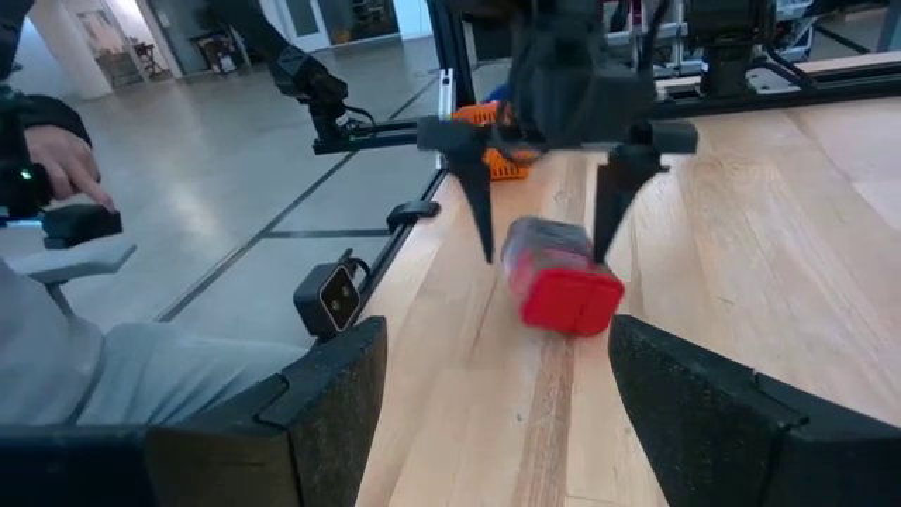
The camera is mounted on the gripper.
Relative to my fingertips, how far to the side is the red lid seen at 572,299 (cm)? A rough figure will do.
7 right
Determine the axial distance between the fingertips and the red lid seen at 572,299. Measure in cm. A rough figure will do. Digits only.
18
